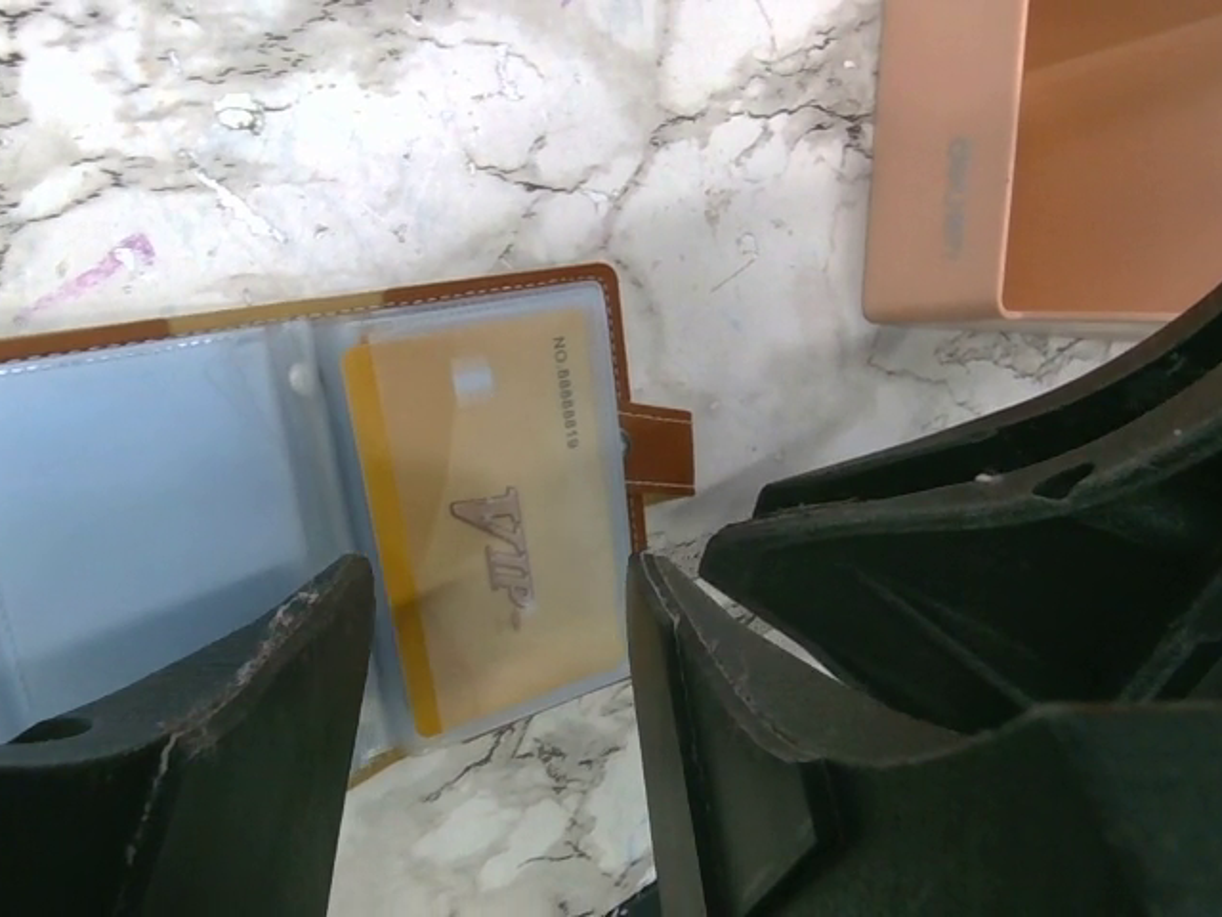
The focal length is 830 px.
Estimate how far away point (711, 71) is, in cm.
20.8
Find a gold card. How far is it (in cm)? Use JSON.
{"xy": [472, 396], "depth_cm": 17.2}
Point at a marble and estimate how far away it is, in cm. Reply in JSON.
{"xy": [21, 163], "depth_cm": 14.1}
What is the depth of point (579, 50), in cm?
18.9
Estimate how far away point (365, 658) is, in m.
0.140
